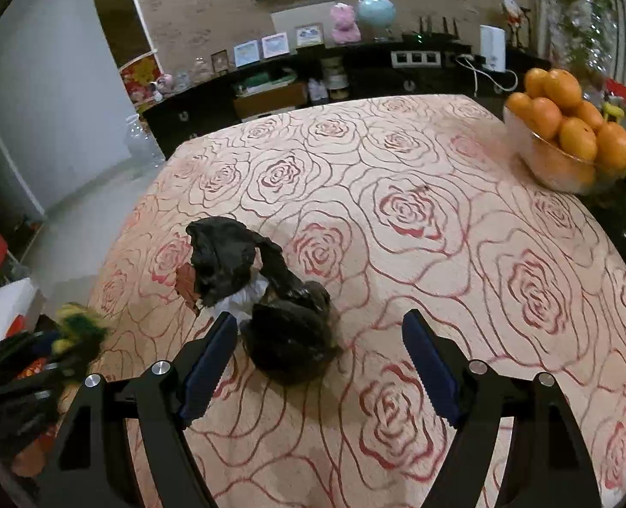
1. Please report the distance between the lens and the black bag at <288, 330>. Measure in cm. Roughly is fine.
about 15 cm
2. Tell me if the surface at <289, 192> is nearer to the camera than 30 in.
yes
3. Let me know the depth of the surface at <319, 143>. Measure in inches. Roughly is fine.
about 14 in
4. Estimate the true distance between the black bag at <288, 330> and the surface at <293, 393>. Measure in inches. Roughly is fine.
about 2 in
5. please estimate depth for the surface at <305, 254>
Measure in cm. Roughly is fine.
about 23 cm
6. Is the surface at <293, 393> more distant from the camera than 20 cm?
no
